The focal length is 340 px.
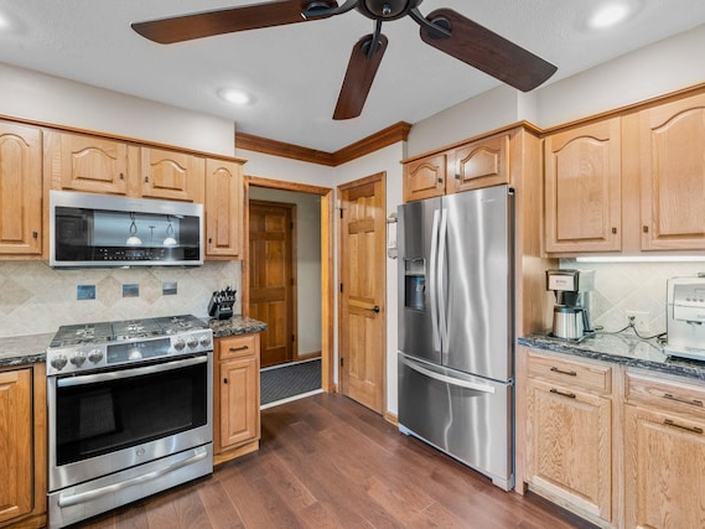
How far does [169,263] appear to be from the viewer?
236 centimetres

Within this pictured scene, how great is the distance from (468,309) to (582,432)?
34.8 inches

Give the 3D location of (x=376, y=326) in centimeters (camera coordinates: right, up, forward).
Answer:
(22, -59, 326)

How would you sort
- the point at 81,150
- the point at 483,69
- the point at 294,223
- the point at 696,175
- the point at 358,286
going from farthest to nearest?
the point at 294,223 > the point at 358,286 > the point at 81,150 > the point at 696,175 > the point at 483,69

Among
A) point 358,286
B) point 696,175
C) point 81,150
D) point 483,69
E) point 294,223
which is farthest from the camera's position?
point 294,223

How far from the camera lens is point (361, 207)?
3458 millimetres

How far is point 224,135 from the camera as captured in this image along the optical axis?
2823 mm

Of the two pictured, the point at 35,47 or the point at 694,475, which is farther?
the point at 35,47

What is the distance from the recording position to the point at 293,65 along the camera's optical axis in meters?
2.06

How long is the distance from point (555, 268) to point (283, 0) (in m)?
2.30

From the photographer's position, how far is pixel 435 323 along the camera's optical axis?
2521 millimetres

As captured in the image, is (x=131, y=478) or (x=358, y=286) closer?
(x=131, y=478)

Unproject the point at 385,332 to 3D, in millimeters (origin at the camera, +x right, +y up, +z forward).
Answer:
(302, -624, 3150)

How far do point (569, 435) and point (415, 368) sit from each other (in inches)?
40.6

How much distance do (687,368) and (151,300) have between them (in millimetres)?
3214

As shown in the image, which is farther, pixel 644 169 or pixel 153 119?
pixel 153 119

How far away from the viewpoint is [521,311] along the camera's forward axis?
7.12ft

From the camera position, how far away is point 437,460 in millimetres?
2501

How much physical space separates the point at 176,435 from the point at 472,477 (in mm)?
1946

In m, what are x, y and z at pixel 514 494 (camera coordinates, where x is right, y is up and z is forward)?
(0.99, -1.41, 2.13)

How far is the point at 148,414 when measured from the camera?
81.0 inches

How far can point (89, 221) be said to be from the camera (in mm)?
2101

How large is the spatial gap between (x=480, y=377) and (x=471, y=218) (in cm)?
104
